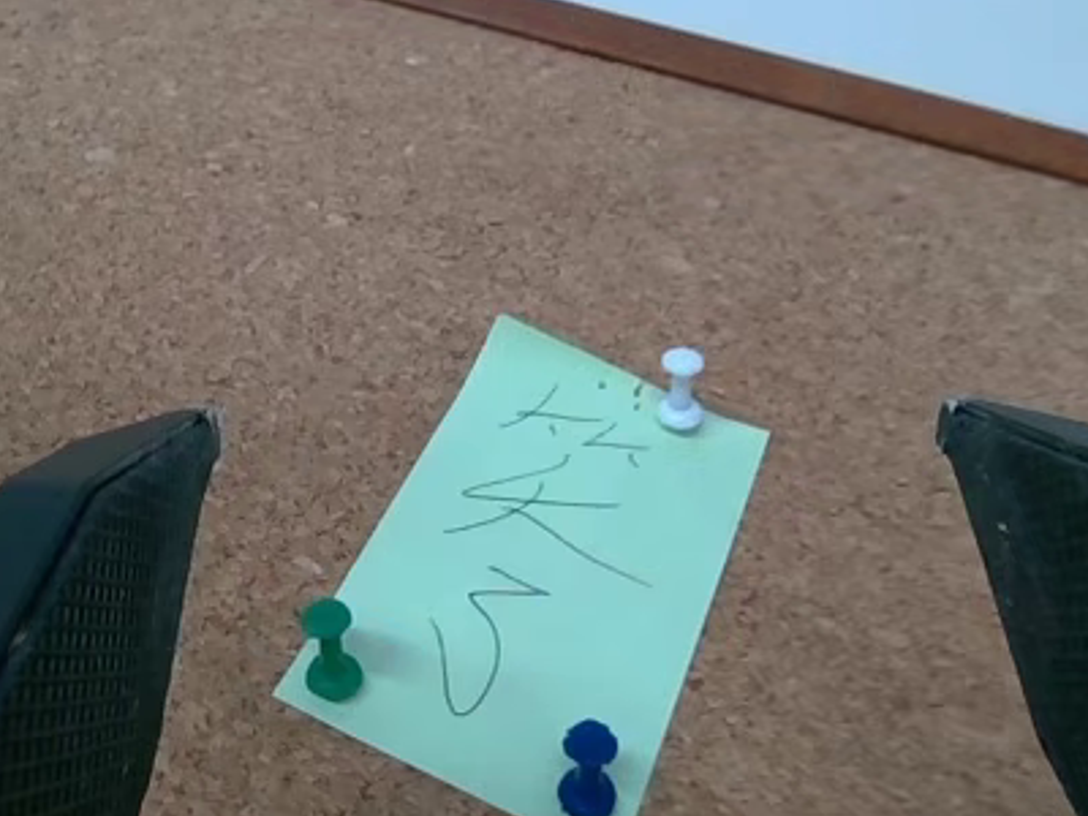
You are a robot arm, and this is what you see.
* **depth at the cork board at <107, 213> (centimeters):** 20.9
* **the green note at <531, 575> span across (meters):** 0.049
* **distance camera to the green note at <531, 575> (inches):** 6.2
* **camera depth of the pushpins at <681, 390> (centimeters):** 17.3
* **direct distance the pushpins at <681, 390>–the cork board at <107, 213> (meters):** 0.116
